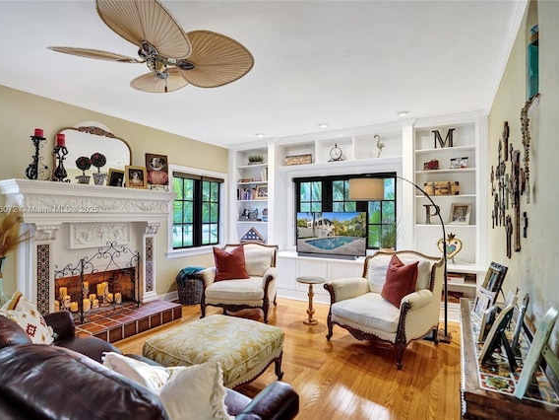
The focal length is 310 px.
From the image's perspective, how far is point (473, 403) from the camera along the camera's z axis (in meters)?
1.00

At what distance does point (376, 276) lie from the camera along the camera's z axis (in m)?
3.40

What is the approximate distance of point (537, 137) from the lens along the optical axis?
59.2 inches

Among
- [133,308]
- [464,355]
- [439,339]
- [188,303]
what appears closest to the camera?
[464,355]

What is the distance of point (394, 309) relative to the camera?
2856mm

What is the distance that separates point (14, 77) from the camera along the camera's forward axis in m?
2.90

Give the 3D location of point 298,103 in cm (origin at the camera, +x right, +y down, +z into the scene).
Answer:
(22, -121, 349)

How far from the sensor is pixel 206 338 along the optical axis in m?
2.19

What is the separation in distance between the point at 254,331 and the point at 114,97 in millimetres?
2854

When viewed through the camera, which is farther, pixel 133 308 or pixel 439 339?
pixel 133 308

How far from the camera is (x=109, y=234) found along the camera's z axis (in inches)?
149

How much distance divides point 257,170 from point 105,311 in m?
3.26

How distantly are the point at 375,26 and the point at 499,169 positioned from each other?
1.64 m

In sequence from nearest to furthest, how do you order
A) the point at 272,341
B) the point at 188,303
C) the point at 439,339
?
the point at 272,341 < the point at 439,339 < the point at 188,303

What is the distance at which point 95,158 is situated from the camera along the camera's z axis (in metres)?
3.58

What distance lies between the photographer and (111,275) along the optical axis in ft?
12.8

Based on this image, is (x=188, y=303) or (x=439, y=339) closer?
(x=439, y=339)

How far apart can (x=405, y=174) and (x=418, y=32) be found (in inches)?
90.0

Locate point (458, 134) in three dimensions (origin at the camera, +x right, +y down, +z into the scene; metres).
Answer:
(2.40, -1.01, 4.08)

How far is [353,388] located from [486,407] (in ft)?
4.91

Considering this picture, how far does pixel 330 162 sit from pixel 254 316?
2.50 metres

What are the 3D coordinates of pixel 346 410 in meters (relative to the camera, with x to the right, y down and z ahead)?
(0.45, 1.33, 2.04)

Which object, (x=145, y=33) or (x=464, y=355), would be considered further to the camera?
(x=145, y=33)
